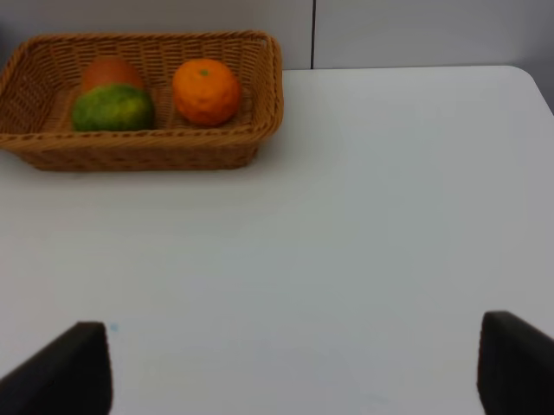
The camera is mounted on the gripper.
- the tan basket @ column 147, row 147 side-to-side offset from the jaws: left: 0.12 m
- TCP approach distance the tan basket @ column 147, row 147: 0.37 m
